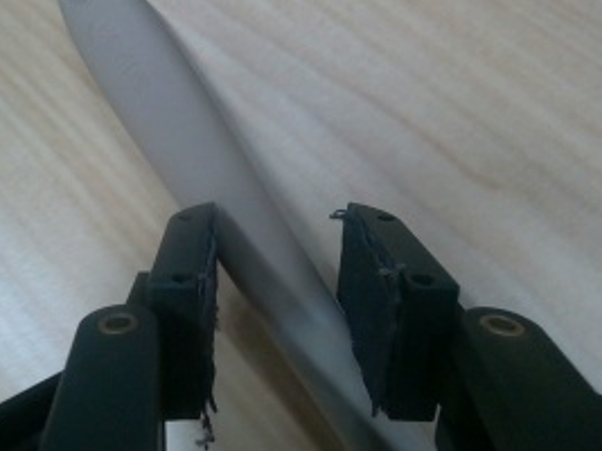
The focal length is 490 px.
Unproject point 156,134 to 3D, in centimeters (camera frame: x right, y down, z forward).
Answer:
(-3.7, -2.4, 12.2)

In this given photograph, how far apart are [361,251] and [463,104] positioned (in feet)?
0.231

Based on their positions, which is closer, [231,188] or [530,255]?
[231,188]

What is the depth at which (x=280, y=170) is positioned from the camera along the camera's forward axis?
5.13 inches

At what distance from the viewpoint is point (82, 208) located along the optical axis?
0.405 ft

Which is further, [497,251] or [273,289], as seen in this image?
[497,251]

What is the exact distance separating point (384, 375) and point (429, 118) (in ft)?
0.267

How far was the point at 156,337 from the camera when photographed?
0.066m

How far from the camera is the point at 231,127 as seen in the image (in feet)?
0.435

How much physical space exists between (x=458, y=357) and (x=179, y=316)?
1.57 inches

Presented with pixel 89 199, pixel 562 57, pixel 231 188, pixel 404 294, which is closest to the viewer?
pixel 404 294

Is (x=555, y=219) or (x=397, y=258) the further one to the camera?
(x=555, y=219)

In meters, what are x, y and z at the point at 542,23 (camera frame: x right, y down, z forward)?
(0.067, -0.057, 0.148)

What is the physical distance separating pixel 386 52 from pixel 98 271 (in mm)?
99

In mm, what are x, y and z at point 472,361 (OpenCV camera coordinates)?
(22, 18, 67)

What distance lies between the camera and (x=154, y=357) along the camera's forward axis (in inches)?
2.42

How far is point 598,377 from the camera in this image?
12.1 cm

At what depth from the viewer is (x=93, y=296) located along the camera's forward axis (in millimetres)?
117

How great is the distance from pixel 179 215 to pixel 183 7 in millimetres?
82

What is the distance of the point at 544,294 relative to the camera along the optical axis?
4.95 inches

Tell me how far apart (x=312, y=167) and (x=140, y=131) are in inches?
1.82

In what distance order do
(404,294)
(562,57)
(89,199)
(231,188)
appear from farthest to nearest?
(562,57) → (89,199) → (231,188) → (404,294)

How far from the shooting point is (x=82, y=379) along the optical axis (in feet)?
0.184
